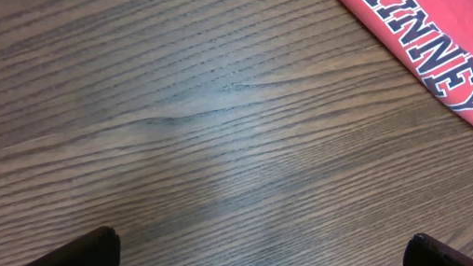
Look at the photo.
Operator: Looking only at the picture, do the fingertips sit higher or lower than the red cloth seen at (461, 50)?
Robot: lower
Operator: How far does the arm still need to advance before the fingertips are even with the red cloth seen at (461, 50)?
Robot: 18.2 cm
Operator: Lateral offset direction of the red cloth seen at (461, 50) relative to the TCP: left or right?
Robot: right
